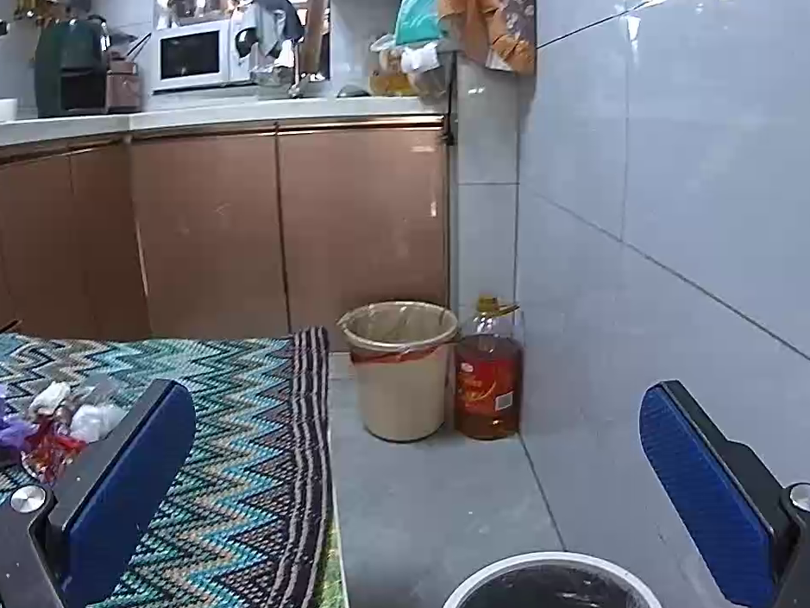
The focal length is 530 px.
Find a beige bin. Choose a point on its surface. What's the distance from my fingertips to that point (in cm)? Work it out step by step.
Where the fingertips would meet: at (423, 380), depth ≈ 12.9 cm
Beige bin: at (400, 363), depth ≈ 115.4 cm
Forward = object depth − fingertip depth = 115.4 − 12.9 = 102.5 cm
Right of the fingertips ≈ -4.2 cm
Down from the fingertips ≈ 24.9 cm
Straight-line distance = √(forward² + right² + down²) = √(102.5² + (-4.2)² + 24.9²) = 105.6 cm
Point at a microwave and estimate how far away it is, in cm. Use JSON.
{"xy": [199, 54], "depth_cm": 180.1}
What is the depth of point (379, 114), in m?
1.363
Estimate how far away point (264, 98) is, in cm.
181.6
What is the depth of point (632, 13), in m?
0.582
